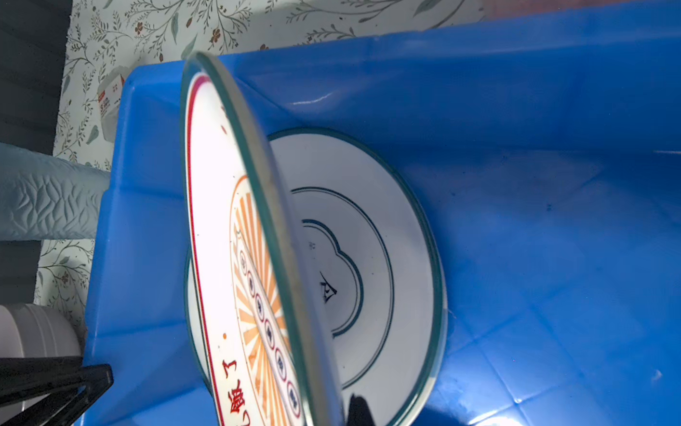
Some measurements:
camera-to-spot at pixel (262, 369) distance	0.154 metres
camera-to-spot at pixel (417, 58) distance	0.124 metres
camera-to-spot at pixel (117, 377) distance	0.225 metres
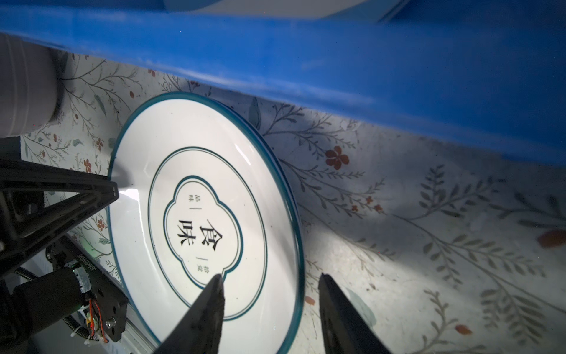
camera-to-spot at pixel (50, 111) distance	0.271 metres
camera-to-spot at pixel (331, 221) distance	0.134 metres
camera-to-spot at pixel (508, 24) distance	0.086 metres
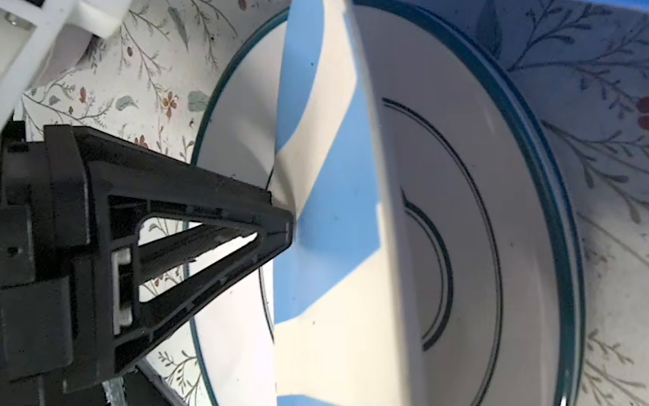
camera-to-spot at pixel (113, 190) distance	0.181 metres
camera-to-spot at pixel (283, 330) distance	0.181 metres
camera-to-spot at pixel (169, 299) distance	0.214 metres
